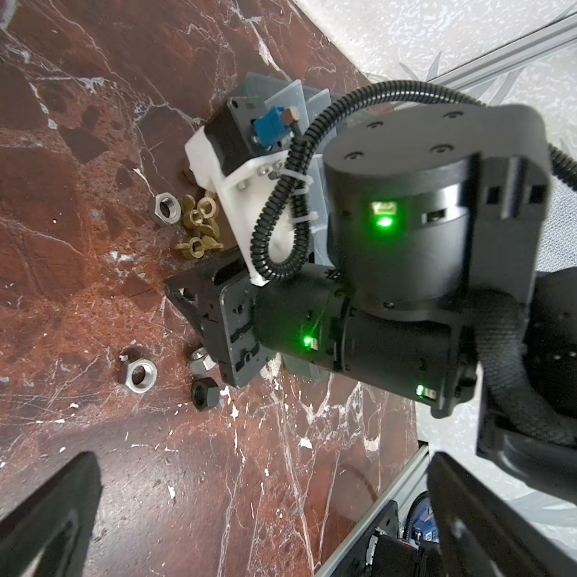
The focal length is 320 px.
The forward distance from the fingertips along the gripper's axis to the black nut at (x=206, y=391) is 15 cm.
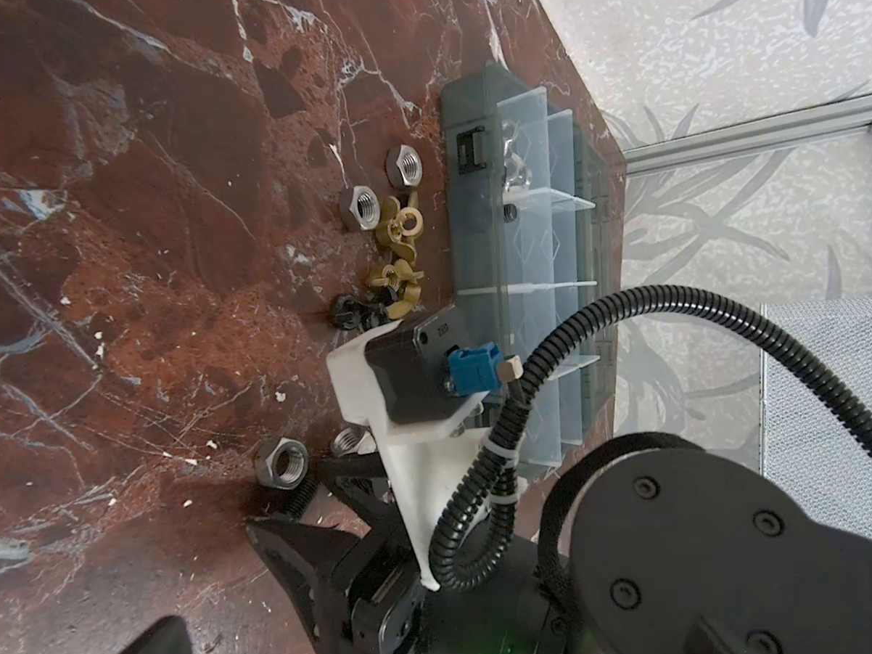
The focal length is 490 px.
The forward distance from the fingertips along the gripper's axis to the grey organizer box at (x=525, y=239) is 36 cm.
